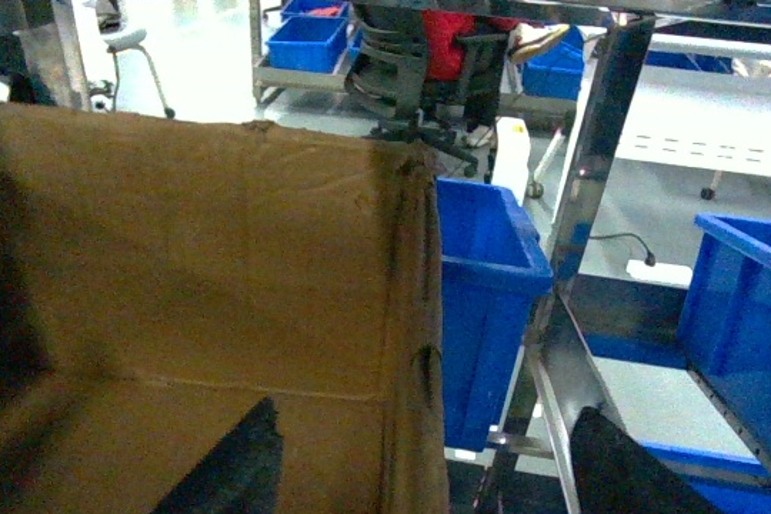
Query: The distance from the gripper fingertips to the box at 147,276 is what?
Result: 301 mm away.
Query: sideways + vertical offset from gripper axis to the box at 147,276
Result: It's 153 mm to the left and 105 mm down.
